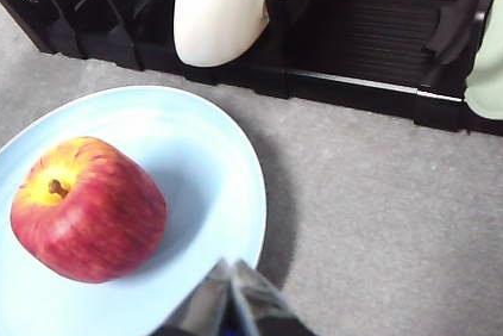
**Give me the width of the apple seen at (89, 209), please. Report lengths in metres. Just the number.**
0.075

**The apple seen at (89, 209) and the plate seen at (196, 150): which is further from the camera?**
plate

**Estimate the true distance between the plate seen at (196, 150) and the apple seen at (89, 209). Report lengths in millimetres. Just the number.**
94

